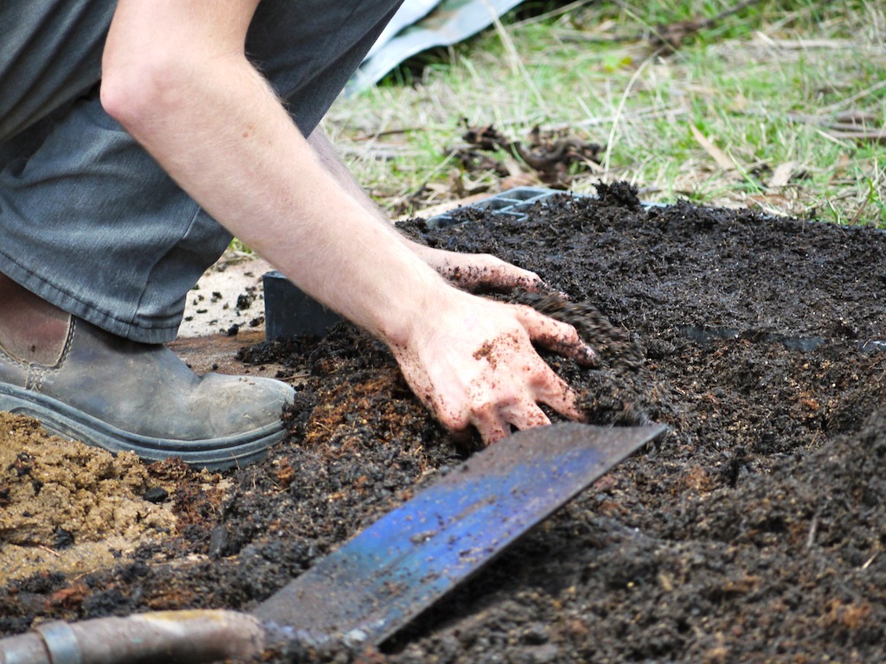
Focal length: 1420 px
So how far away from us is the blue metal blade at column 447, row 533 in this picture? Answer: 95.5 centimetres
